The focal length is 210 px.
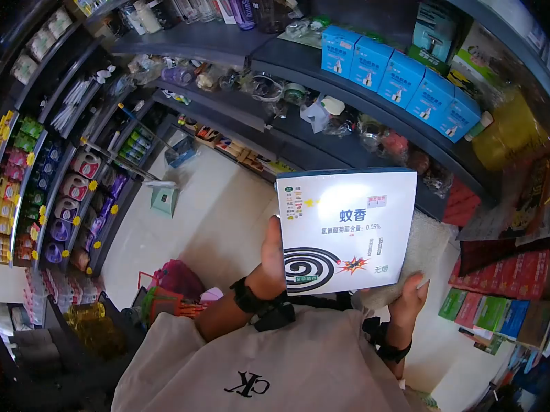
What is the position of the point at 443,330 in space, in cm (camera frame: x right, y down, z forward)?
(133.0, 95.9, 103.6)

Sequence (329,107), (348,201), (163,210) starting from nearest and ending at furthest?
(348,201), (329,107), (163,210)

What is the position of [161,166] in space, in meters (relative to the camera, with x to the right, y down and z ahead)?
(-1.030, -0.369, 1.715)

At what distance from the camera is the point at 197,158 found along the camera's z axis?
1.579 meters

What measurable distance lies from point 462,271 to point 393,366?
1776mm

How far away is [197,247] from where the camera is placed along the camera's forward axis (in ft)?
5.831

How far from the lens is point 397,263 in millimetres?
220

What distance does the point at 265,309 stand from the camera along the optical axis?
0.295 metres

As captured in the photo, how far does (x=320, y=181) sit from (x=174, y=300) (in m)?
0.956

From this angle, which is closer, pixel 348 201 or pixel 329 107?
pixel 348 201

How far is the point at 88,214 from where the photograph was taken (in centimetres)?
140.0

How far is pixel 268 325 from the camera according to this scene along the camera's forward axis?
0.293 m

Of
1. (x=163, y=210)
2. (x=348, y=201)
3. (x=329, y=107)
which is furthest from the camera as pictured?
(x=163, y=210)

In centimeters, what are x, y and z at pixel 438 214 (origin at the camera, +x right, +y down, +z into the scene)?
(58.5, 2.5, 59.6)

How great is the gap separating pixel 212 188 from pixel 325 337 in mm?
1537

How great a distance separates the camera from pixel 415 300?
20.8cm

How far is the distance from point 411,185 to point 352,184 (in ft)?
0.219

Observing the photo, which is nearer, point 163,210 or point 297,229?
point 297,229

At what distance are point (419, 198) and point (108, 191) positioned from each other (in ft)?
7.132

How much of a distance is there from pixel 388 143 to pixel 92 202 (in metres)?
2.188

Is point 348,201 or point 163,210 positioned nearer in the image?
point 348,201

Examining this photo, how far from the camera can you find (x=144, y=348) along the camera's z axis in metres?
0.194

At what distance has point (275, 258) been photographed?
0.791 feet
